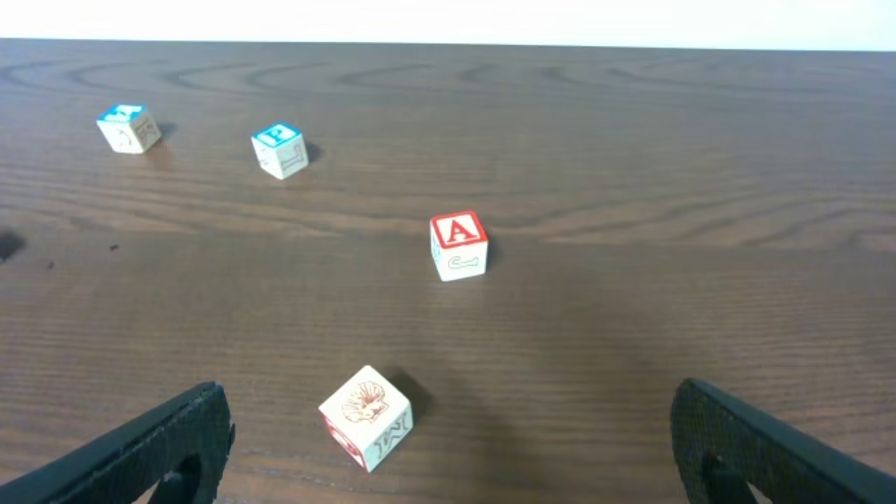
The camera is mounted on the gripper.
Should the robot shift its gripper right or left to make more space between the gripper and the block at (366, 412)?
right
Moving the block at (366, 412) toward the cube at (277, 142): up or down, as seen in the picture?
up
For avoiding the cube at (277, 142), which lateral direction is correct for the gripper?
right
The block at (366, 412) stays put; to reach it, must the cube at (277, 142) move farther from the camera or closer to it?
closer
